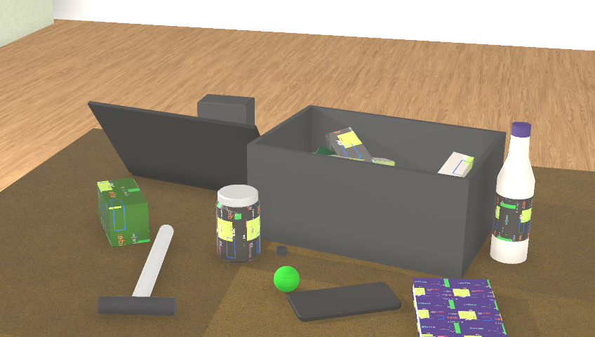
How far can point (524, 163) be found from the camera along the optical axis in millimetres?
1422

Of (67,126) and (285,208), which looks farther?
(67,126)

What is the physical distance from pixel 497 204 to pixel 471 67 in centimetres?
399.1

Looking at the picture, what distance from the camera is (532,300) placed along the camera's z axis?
53.33 inches

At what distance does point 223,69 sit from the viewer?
5.23 metres

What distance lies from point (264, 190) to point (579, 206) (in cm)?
62.1

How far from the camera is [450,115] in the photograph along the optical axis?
14.465ft

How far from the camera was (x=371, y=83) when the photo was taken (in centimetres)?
495.1

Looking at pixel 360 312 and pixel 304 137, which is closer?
pixel 360 312

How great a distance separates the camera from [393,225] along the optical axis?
4.700 feet

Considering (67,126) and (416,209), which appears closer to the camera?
(416,209)

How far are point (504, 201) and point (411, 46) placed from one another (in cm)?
448.1

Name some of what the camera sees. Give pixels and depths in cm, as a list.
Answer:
- phone [343,301]: 133.1 cm
- box [123,212]: 150.1 cm

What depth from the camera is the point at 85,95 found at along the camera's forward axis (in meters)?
4.68

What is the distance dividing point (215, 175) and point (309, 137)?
19.6 cm

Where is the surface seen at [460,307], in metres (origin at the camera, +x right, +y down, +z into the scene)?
(0.236, 0.200, 1.289)

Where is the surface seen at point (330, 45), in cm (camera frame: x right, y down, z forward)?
(21.7, -79.8, 582.0)

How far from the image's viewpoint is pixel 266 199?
1519 mm
